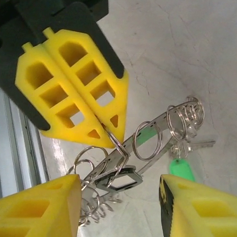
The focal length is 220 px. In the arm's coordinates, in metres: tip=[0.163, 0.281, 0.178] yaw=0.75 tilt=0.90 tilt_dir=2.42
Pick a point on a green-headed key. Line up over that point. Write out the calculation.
Green-headed key: pixel (181, 168)
Going straight down, the gripper lands at: (138, 197)
Gap right in the image ≈ 0.048 m
Gap up in the image ≈ 0.028 m
Image right, in the arm's axes = (cos(yaw), sin(yaw)) = (cos(0.75), sin(0.75)) = (0.732, 0.682)
Image up, in the arm's axes = (-sin(yaw), cos(yaw)) = (-0.682, 0.732)
Move = gap right * image right + gap up * image up = 0.048 * (0.732, 0.682) + 0.028 * (-0.682, 0.732) = (0.016, 0.053) m
New position = tip + move = (0.163, 0.281) + (0.016, 0.053) = (0.179, 0.334) m
Length of the move = sqrt(0.016^2 + 0.053^2) = 0.055 m
Lined up before moving (within 0.02 m)? 0.055 >= 0.02, so no
